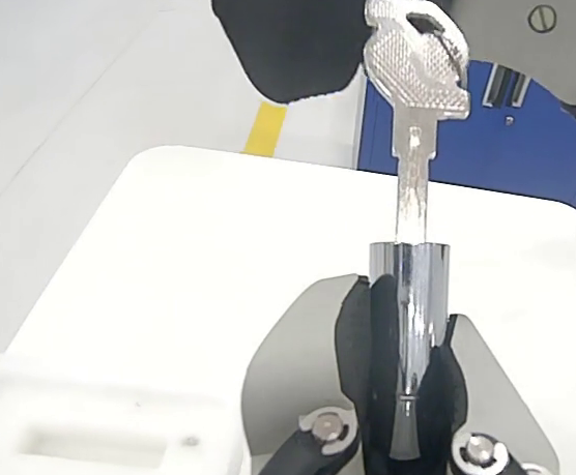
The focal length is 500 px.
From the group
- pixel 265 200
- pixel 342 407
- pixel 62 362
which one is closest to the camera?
pixel 342 407

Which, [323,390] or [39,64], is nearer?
[323,390]

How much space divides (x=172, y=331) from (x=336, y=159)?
53.38 inches

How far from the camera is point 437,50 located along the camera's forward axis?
0.12 meters

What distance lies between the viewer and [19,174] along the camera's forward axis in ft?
5.45

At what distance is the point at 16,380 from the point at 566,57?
421 mm

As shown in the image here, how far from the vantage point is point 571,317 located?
486 mm

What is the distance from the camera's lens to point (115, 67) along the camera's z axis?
217.3 centimetres

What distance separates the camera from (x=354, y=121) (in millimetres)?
1949

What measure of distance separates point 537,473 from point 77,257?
0.54 m

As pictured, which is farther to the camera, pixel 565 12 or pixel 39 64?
pixel 39 64

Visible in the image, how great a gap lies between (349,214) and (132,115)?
4.883ft

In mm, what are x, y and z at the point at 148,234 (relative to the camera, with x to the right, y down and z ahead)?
(-145, -1, 579)

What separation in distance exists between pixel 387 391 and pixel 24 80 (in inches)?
89.25

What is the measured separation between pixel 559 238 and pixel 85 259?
1.759 feet

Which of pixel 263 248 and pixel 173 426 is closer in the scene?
pixel 173 426

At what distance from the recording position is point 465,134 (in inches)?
46.12

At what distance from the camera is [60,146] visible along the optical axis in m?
1.77

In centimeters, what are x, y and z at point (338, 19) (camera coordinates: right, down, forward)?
(1.4, -5.7, 14.0)

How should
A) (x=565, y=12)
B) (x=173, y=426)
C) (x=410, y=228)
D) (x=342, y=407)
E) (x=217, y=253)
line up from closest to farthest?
(x=342, y=407) < (x=410, y=228) < (x=565, y=12) < (x=173, y=426) < (x=217, y=253)

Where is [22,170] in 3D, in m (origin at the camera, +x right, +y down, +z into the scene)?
(-0.761, -0.185, 1.676)

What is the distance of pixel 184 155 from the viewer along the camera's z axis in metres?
0.68

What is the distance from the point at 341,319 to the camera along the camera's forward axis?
4.13 inches
